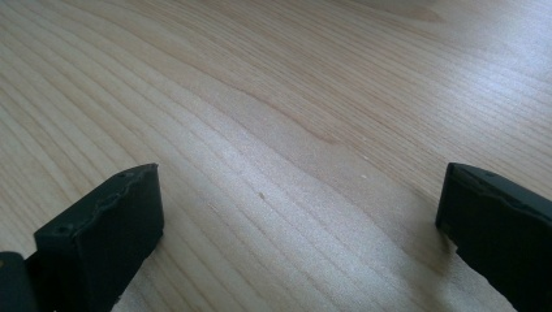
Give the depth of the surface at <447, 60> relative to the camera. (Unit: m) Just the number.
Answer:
0.130
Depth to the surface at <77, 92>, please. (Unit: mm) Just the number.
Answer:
123
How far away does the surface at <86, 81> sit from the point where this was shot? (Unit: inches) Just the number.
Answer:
5.0
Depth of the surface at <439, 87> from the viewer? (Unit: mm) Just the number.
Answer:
122
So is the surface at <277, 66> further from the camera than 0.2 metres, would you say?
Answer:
No.
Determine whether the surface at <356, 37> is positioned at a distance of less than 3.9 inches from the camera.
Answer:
No.
